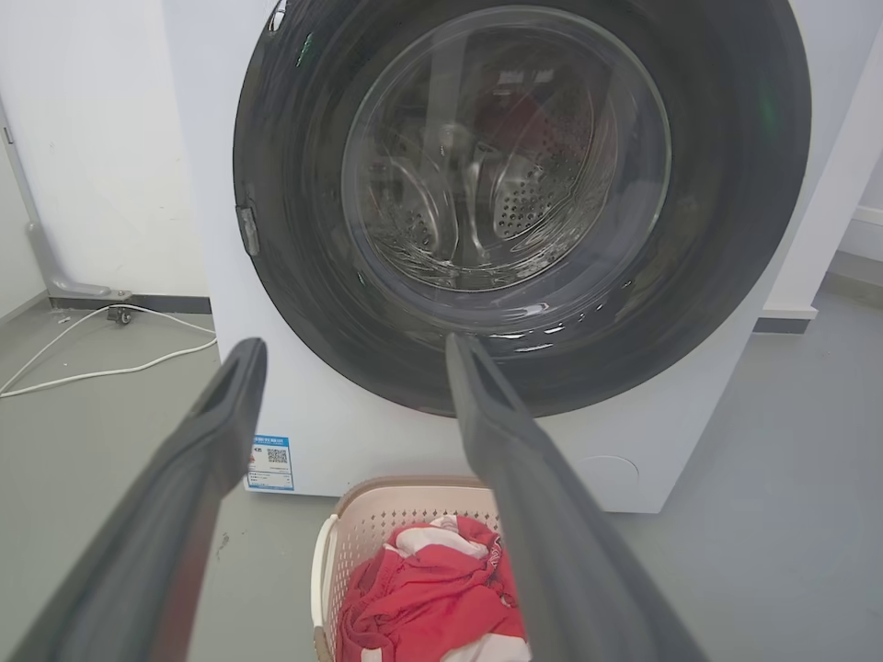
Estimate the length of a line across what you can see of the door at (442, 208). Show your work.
Physical size ≈ 48.7 cm
Edge pixels: (235, 208), (792, 208)
Size in the image = 792 − 235 = 557 px
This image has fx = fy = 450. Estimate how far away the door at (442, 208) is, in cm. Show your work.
Distance from the camera = focal length × physical size / size in the image = 450 × 48.7 / 557 = 39.3 cm
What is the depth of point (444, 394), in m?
0.494
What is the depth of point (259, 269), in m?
0.452
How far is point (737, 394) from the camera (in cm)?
90.6
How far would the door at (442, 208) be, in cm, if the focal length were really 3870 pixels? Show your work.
Distance from the camera = focal length × physical size / size in the image = 3870 × 48.7 / 557 = 338.4 cm
